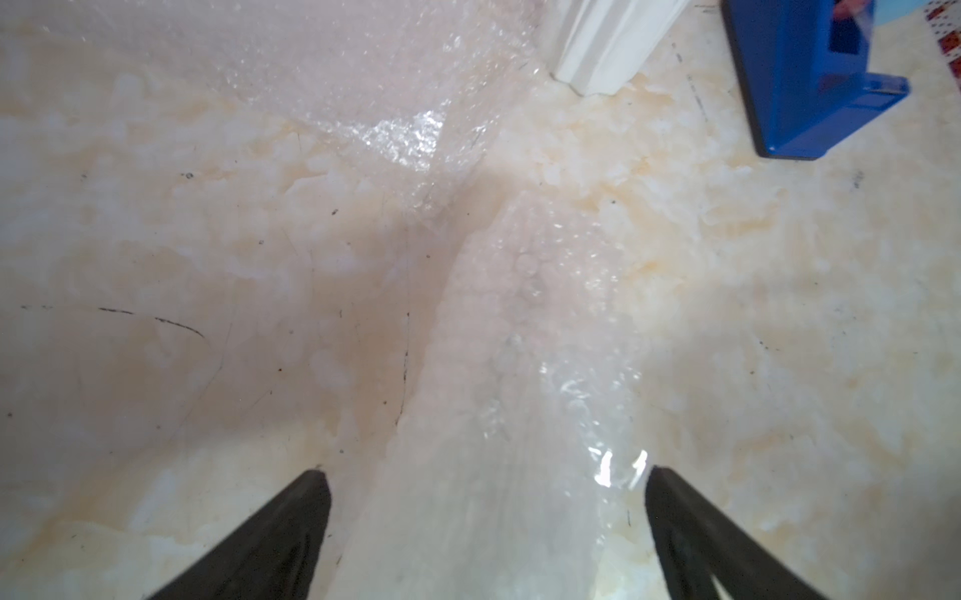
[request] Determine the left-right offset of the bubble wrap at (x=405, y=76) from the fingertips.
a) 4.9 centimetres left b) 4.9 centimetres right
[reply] a) 4.9 centimetres left
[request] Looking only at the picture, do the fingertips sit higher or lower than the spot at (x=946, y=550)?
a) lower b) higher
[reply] b) higher
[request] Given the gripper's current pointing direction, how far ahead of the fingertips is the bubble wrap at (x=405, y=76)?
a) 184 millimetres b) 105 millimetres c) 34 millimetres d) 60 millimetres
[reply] a) 184 millimetres
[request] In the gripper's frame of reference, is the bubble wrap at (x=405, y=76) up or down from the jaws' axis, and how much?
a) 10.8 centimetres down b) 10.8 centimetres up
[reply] b) 10.8 centimetres up
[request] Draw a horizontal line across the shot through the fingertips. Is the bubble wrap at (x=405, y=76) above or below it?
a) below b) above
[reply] b) above
